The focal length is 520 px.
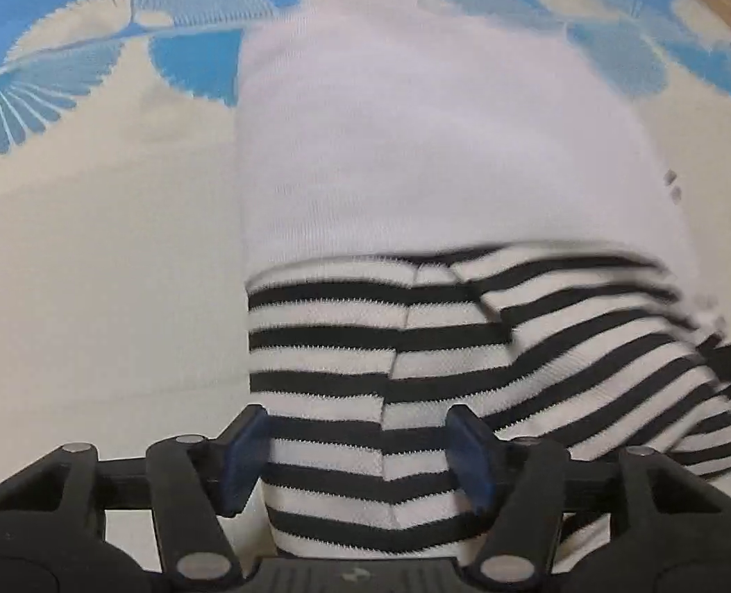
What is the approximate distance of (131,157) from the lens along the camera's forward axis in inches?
11.99

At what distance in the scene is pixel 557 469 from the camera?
0.090m

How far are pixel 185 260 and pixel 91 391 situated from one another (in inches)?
3.33

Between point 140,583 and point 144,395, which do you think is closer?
point 140,583

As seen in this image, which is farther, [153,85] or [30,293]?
[153,85]

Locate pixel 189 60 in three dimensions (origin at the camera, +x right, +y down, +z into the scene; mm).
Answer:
(-144, -194, 376)

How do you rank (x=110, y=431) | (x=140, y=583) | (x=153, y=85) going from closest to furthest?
(x=140, y=583), (x=110, y=431), (x=153, y=85)

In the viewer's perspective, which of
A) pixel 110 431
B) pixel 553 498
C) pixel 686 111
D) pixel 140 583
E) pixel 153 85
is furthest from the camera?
pixel 686 111

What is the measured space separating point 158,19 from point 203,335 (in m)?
0.361

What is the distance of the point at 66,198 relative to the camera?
27.8 centimetres

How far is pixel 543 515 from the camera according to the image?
74 mm

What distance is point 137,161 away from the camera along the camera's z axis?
30.3 cm

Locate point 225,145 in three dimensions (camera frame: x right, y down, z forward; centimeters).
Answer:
(-9.1, -9.9, 31.8)

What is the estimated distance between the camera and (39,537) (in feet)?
0.189

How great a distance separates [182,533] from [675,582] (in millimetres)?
70

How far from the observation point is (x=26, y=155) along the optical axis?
11.64 inches

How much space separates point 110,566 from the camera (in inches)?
2.19

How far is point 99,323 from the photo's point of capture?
0.754ft

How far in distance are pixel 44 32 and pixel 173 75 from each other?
0.202m

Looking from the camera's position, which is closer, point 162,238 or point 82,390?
point 82,390

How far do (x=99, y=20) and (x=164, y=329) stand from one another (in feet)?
1.269

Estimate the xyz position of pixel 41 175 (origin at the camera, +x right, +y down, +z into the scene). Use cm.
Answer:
(-21.5, -8.1, 28.7)

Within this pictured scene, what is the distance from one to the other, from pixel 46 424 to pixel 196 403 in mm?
73
